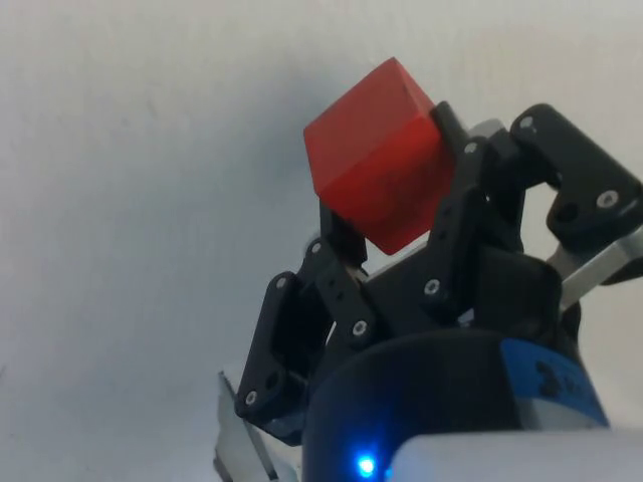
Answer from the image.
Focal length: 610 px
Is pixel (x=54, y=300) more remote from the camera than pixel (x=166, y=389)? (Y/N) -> N.
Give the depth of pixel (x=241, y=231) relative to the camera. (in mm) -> 401
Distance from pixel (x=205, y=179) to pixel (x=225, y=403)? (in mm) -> 206
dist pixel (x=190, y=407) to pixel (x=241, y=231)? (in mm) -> 174
